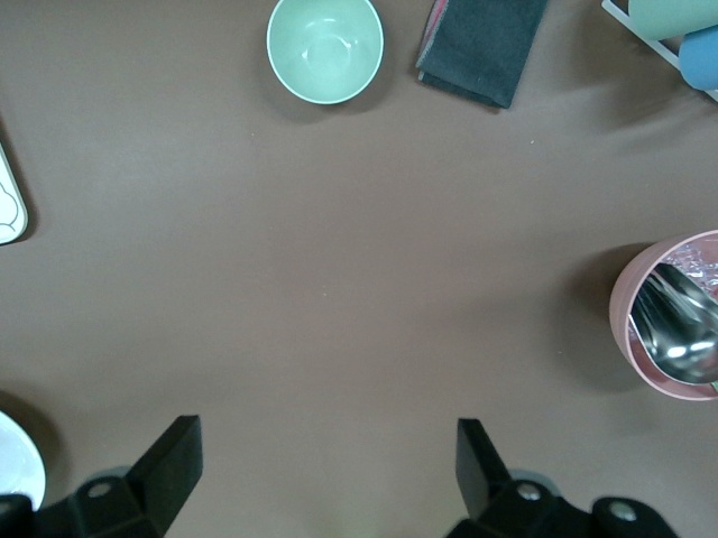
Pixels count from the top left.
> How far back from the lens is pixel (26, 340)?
564 millimetres.
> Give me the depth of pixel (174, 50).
496 millimetres.
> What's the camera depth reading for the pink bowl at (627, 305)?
469 millimetres.
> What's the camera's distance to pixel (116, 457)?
601 millimetres.
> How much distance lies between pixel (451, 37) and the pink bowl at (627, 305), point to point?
352 millimetres.
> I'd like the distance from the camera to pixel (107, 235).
538 millimetres.
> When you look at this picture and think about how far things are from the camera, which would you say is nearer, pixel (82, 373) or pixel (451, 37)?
Pixel (451, 37).
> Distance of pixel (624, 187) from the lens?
534 millimetres.
